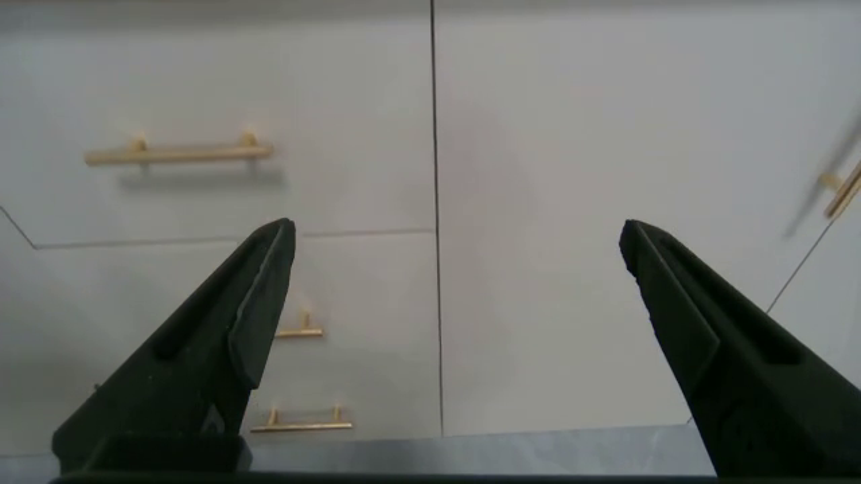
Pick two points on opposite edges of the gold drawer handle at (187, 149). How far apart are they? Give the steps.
Actual size: about 13.4 cm
Endpoints: (86, 153), (271, 146)
Size in pixels = sqrt((271 - 86)^2 + (153 - 146)^2) = 185 px
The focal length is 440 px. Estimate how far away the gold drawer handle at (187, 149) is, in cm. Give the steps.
Depth = focal length * actual size / size in pixels = 440 * 13.4 / 185 = 31.9 cm
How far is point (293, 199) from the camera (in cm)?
36.1
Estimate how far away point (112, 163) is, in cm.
31.7
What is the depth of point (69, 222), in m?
0.373
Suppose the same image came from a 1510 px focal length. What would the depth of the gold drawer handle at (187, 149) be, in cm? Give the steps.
Depth = focal length * actual size / size in pixels = 1510 * 13.4 / 185 = 109.4 cm
